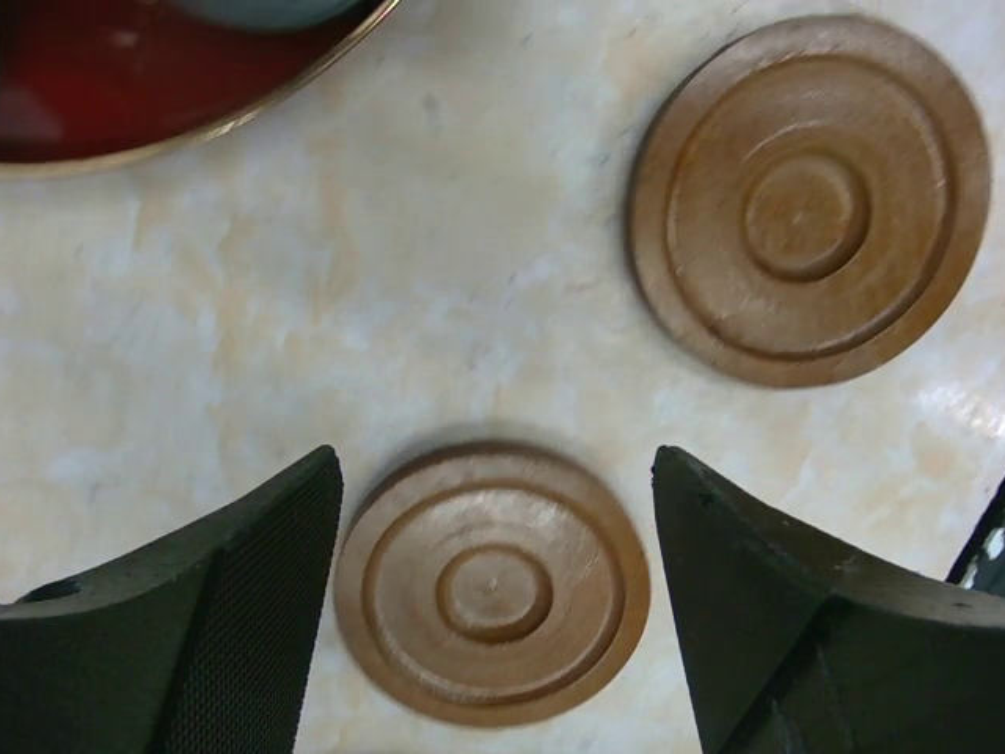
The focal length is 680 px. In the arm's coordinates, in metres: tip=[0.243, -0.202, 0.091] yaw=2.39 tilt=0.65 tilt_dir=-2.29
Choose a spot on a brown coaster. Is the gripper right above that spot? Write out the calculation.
Brown coaster: pixel (811, 197)
Where the gripper would land: (500, 383)
Offset right in the image ≈ 0.094 m
Offset up in the image ≈ 0.060 m
Image right, in the arm's axes = (cos(yaw), sin(yaw)) = (cos(2.39), sin(2.39)) = (-0.731, 0.683)
Image up, in the arm's axes = (-sin(yaw), cos(yaw)) = (-0.683, -0.731)
Move = offset right × image right + offset up × image up = 0.094 × (-0.731, 0.683) + 0.060 × (-0.683, -0.731) = (-0.110, 0.020) m
New position = tip + move = (0.243, -0.202) + (-0.110, 0.020) = (0.133, -0.182) m
Length of the move = √((-0.110)² + 0.020²) = 0.112 m
Lined up (within 0.02 m)? 0.112 ≥ 0.02, so no
